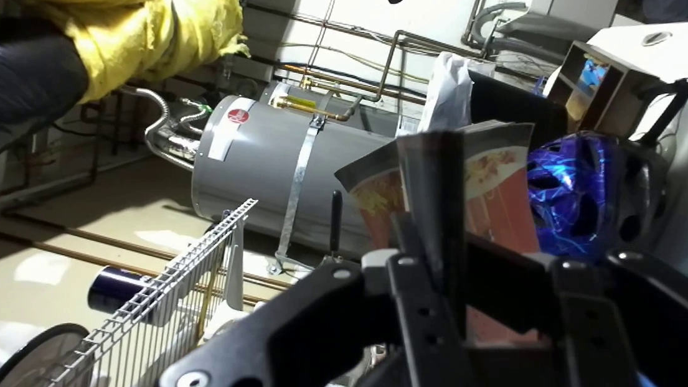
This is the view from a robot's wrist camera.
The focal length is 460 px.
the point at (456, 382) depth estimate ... 3.0 in.
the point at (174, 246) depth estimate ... 63.6 in.
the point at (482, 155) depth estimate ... 7.9 in.
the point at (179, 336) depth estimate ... 38.8 in.
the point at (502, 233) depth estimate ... 7.9 in.
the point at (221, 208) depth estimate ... 63.4 in.
